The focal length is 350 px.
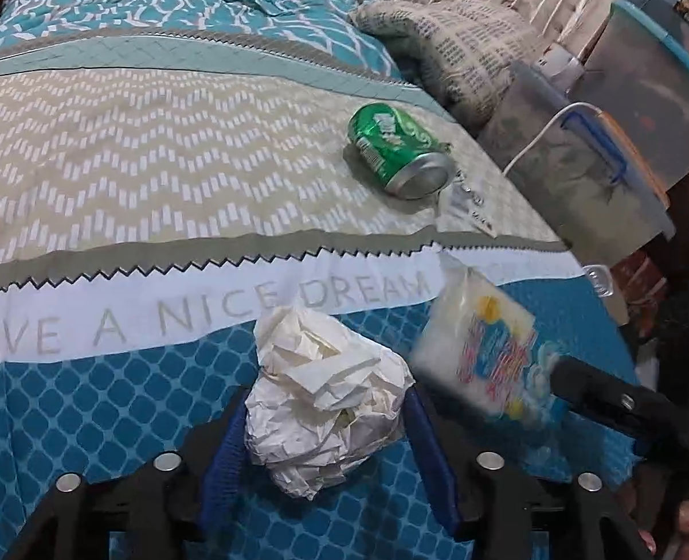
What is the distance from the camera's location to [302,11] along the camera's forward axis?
2.484 ft

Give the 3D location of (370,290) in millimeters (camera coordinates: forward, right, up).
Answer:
(215, 16, -6)

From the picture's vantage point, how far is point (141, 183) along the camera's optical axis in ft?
0.635

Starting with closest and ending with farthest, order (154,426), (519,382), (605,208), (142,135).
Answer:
(154,426) < (519,382) < (142,135) < (605,208)

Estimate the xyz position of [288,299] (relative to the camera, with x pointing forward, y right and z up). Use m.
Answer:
(0.185, -0.029, -0.010)

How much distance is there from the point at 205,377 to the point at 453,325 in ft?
0.389

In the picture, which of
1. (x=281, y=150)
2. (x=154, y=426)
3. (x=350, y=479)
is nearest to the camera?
(x=154, y=426)

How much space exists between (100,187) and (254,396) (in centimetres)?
17.1

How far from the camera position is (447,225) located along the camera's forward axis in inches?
12.44

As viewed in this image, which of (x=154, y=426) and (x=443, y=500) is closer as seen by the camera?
(x=443, y=500)

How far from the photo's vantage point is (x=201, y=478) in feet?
0.221

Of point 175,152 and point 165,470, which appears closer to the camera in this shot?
point 165,470

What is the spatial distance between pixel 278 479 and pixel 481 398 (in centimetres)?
10.4

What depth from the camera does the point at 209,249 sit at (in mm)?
185

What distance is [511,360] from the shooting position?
0.165 m

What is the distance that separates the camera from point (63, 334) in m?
0.120

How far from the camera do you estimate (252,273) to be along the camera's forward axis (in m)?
0.186

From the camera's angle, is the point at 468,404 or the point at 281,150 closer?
the point at 468,404

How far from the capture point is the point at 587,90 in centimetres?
53.1

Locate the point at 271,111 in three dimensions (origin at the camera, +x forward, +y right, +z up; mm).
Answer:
(319, -71, 169)

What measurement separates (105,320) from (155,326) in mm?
25

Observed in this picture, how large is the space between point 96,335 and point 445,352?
0.533ft

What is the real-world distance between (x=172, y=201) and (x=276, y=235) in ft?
0.229
